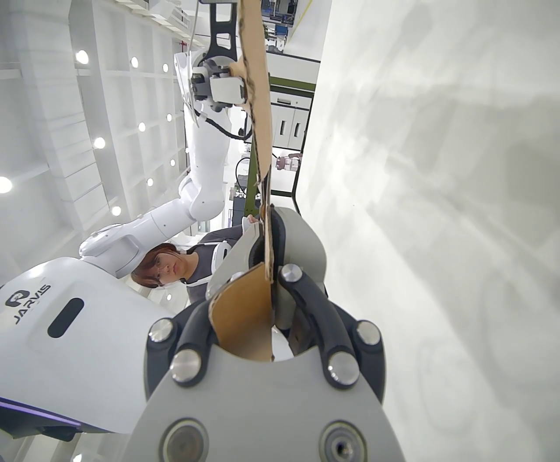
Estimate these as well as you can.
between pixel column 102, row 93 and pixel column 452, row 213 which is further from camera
Of pixel column 102, row 93 and pixel column 452, row 213, the one farther from the camera is pixel column 102, row 93.
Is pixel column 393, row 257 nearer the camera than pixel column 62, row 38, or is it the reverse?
Weighing pixel column 393, row 257 against pixel column 62, row 38 for camera distance, the nearer is pixel column 393, row 257.
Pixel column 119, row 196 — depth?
As far as I can tell, pixel column 119, row 196 is 16.9 feet from the camera.
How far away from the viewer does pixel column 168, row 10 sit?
The image puts pixel column 168, row 10 at a depth of 14.5 feet.
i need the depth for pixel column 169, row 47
From the viewpoint of this photo, pixel column 169, row 47 is 18.7 feet away.
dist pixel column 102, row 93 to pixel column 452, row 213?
The distance from pixel column 102, row 93 to pixel column 452, row 213 is 20.0 feet.
